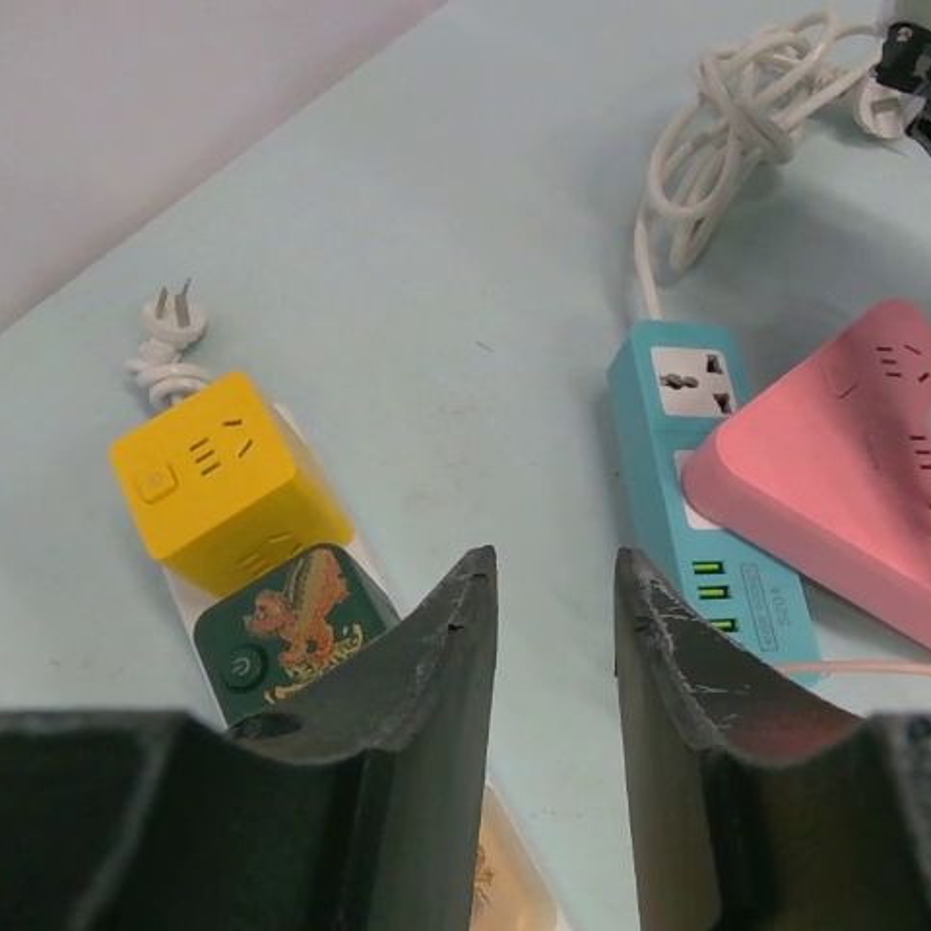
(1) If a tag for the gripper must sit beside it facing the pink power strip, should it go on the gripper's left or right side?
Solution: right
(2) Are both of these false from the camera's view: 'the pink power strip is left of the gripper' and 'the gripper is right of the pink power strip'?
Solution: yes
